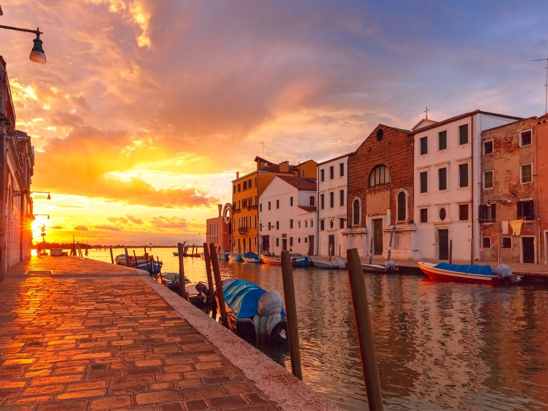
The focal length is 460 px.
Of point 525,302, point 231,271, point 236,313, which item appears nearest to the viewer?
point 236,313

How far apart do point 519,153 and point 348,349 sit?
22.3m

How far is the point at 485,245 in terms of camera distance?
28274mm

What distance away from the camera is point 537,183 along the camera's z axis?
25459mm

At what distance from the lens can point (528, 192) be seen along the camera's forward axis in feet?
85.1

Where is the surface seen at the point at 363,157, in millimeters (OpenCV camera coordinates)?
(7736, -4179, 39353)

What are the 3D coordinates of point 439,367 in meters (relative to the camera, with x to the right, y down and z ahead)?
(2.88, 2.83, 7.92)

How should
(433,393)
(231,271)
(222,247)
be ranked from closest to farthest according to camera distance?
(433,393)
(231,271)
(222,247)

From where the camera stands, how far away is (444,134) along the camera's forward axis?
103 ft

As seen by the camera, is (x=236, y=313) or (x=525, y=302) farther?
(x=525, y=302)

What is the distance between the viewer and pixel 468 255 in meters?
28.8

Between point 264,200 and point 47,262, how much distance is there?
31.5m

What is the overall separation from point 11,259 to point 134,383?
20.1m

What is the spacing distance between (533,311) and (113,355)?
12.8 meters

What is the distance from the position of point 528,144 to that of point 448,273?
9695 mm

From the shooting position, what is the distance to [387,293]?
18.4m

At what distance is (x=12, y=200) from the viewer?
67.7ft

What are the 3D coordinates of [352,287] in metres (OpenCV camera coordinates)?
(0.75, 0.78, 4.35)

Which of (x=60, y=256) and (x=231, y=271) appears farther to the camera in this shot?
(x=60, y=256)

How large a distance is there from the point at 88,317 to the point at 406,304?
1095cm

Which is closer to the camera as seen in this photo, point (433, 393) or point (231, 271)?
point (433, 393)

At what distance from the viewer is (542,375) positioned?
7414mm

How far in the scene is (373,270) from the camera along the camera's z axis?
28.6 meters
